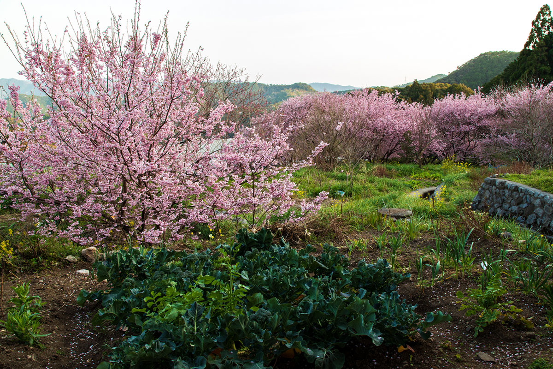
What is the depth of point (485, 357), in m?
1.939
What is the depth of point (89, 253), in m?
3.709
